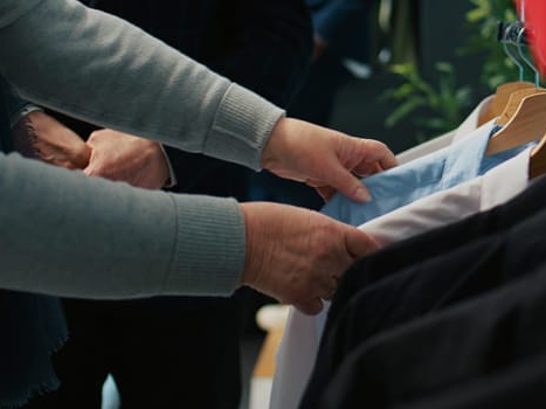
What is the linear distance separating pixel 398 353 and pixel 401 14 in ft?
12.2

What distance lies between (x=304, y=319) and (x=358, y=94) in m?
3.38

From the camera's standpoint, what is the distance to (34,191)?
2.52 ft

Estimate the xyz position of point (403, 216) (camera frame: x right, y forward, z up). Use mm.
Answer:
(134, 924, -13)

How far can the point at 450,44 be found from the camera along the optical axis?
13.3ft

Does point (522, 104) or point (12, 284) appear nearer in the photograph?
point (12, 284)

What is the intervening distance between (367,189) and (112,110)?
0.33 meters

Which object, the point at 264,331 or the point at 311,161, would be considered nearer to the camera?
the point at 311,161

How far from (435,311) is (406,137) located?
3483 mm

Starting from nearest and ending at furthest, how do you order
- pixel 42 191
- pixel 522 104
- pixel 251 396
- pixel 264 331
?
pixel 42 191 → pixel 522 104 → pixel 251 396 → pixel 264 331

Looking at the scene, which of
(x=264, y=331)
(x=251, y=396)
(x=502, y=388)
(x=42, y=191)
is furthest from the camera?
(x=264, y=331)

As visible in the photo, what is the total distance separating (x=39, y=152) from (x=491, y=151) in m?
0.66

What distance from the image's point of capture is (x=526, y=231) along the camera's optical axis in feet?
2.39

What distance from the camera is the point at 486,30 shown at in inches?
94.9

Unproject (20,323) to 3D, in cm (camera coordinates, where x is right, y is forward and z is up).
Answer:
(-30, 107, -14)

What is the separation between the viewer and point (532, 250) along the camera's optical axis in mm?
722

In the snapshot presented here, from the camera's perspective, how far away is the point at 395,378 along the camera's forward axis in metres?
0.66

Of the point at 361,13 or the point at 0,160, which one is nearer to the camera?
the point at 0,160

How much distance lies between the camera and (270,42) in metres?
1.57

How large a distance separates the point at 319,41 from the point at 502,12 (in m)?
0.73

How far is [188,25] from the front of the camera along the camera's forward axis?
1.49 m

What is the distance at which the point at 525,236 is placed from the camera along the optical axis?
729 mm

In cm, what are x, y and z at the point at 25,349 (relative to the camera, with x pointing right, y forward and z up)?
(-30, 108, -17)
